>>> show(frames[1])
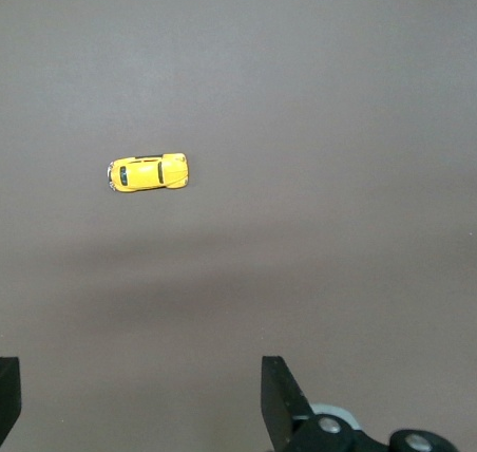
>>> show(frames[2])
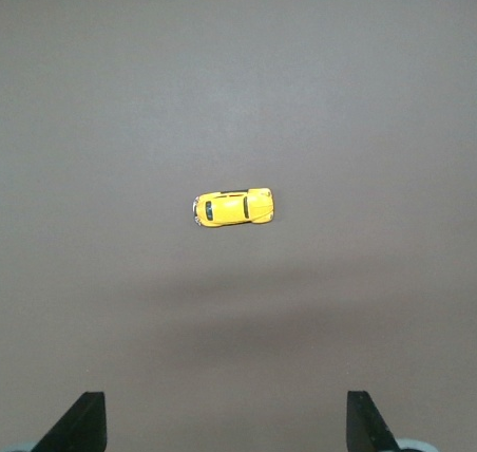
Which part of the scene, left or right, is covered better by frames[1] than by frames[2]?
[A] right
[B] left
A

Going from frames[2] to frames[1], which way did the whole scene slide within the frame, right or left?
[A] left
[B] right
A

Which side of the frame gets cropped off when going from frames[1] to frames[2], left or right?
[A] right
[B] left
A

